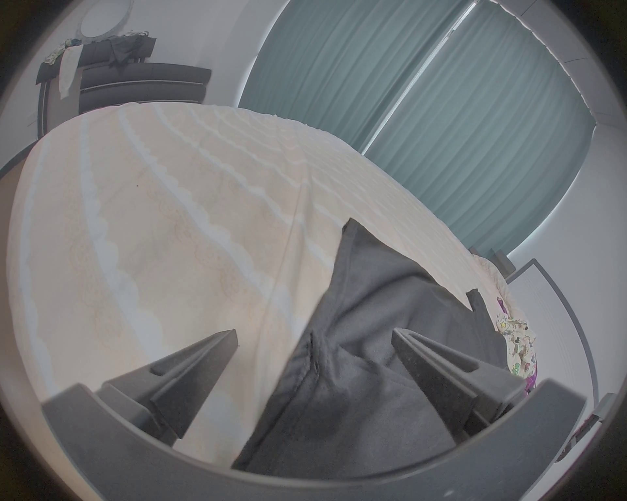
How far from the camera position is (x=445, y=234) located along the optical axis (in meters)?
0.763

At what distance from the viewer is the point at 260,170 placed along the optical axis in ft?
0.726

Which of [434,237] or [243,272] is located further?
[434,237]

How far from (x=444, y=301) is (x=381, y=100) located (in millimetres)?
1590

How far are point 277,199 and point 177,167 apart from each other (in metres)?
0.123

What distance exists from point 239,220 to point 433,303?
0.271m

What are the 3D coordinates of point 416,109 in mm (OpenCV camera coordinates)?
(826, -1134, 977)

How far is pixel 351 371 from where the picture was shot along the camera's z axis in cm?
9.4

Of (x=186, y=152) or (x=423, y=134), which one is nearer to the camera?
(x=186, y=152)

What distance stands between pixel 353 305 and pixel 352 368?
0.051 meters

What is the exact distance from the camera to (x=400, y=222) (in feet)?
1.276

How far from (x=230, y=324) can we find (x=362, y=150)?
64.18 inches

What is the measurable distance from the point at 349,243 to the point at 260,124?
0.461 meters

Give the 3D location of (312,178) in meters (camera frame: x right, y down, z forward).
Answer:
(-0.003, -0.126, 0.284)

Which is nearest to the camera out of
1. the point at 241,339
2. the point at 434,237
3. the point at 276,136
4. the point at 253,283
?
the point at 241,339

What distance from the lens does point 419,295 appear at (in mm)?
203

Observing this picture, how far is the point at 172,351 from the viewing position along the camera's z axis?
0.063 meters

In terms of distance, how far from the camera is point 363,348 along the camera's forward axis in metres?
0.111

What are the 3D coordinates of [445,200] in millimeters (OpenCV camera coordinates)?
(1180, -450, 1240)

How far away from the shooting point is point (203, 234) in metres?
0.116

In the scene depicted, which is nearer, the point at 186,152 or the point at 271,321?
the point at 271,321

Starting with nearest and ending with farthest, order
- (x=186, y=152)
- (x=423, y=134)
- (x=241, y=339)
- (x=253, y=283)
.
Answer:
1. (x=241, y=339)
2. (x=253, y=283)
3. (x=186, y=152)
4. (x=423, y=134)

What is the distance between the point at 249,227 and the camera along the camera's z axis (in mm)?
145
